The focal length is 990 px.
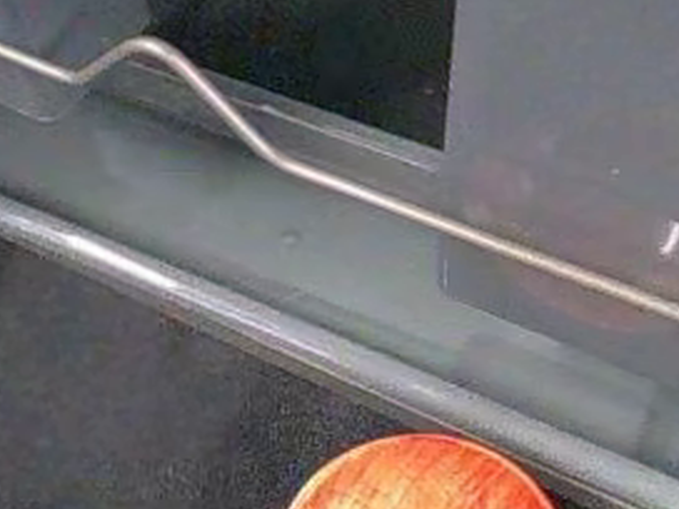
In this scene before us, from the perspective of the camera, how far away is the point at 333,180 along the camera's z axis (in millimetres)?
165

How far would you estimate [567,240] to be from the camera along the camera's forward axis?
0.547ft

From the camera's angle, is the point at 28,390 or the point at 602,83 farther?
the point at 28,390

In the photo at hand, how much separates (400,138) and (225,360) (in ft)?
0.241

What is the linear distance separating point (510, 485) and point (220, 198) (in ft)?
0.354

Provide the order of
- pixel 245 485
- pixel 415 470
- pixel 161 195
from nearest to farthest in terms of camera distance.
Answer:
pixel 415 470, pixel 245 485, pixel 161 195

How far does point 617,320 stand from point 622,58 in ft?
0.197

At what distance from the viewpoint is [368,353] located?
0.717 ft

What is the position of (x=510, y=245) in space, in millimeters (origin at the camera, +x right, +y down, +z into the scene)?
(27, -1, 157)

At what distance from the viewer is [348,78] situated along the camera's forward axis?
0.290 meters

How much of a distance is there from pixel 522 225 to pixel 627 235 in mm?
19

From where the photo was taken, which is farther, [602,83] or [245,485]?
[245,485]

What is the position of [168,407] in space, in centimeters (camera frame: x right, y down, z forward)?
(-4.0, 3.6, 23.1)

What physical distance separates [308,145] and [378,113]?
3.2 centimetres

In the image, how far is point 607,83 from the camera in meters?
0.136

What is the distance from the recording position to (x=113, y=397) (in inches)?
9.19

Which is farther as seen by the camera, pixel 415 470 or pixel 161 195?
pixel 161 195

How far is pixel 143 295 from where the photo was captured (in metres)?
0.238

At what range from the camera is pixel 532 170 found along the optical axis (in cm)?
15.7

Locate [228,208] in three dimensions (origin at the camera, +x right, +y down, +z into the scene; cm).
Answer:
(-2.9, -1.2, 25.3)

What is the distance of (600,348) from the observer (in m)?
0.186

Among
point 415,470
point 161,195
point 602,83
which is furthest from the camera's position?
point 161,195

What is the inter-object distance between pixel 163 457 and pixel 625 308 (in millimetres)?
111
